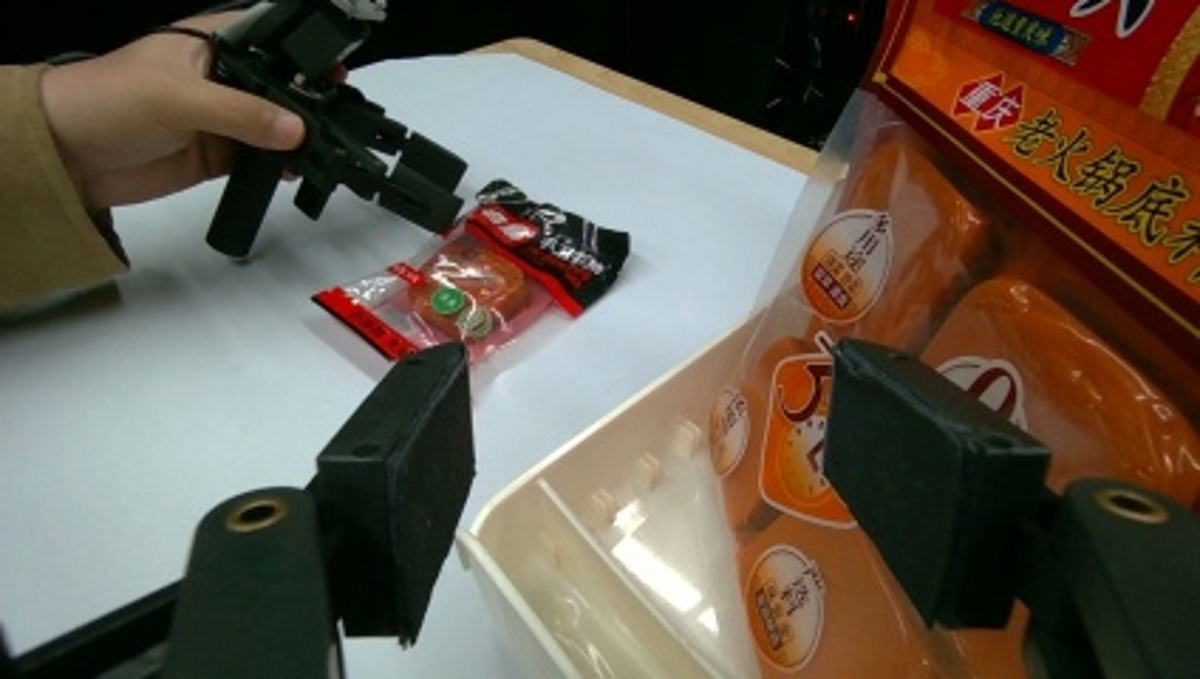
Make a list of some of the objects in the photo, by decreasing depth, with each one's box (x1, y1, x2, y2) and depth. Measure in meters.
red black snack package: [464, 178, 631, 317]; 0.350 m
white plastic bin: [458, 323, 756, 676]; 0.235 m
orange hotpot seasoning bag: [710, 334, 940, 676]; 0.171 m
orange hotpot seasoning bag: [798, 124, 1005, 351]; 0.166 m
orange hotpot seasoning bag: [923, 277, 1200, 679]; 0.129 m
orange hotpot seasoning bag: [999, 232, 1200, 422]; 0.117 m

